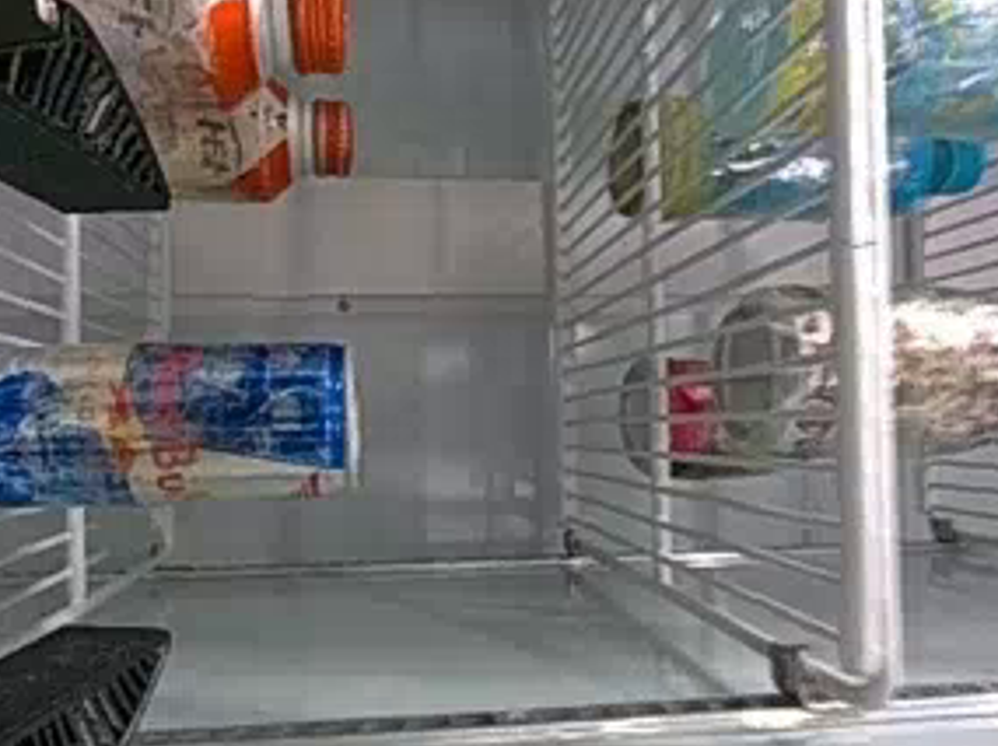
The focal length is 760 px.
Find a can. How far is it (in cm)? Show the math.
Location: (148, 425)
Edge pixels: (132, 348), (136, 502)
Apparent size = √((136 − 132)² + (502 − 348)²) = 154 px
Physical size ≈ 4.9 cm
Depth = focal length × physical size / apparent size = 760 × 4.9 / 154 = 24.2 cm
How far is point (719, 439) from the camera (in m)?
0.381
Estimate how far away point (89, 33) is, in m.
0.154
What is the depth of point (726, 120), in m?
0.301
